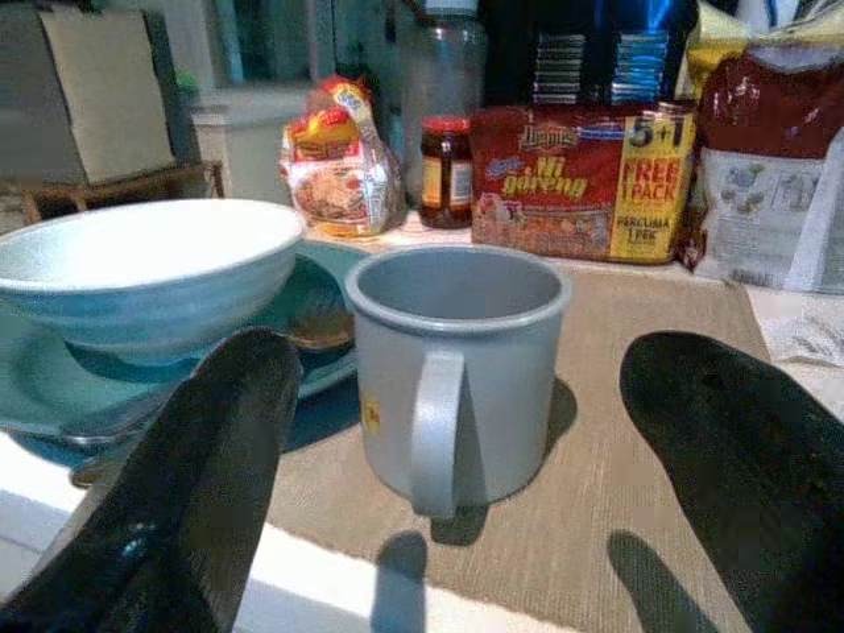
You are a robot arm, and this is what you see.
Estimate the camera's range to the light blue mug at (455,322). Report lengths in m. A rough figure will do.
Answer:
It's 0.16 metres away.
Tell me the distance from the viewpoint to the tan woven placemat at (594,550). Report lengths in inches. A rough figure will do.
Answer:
Around 7 inches.
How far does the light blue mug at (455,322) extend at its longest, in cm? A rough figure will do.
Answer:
My estimate is 11 centimetres.
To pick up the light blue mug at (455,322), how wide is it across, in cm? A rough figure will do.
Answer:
Roughly 7 centimetres.
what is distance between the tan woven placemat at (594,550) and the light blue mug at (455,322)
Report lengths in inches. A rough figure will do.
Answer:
I'd say 4 inches.
